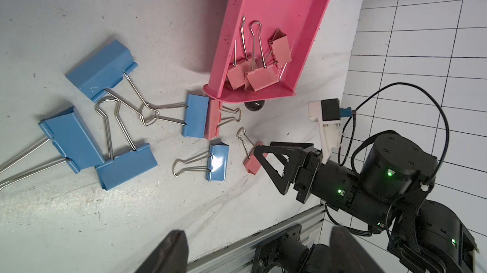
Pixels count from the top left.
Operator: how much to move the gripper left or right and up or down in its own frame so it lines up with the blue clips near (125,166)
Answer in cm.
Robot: left: 12.7 cm; down: 6.6 cm
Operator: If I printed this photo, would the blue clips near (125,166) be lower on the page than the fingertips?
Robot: no
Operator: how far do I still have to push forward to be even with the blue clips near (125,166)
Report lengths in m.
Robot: about 0.119 m
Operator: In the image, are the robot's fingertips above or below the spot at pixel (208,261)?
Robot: above
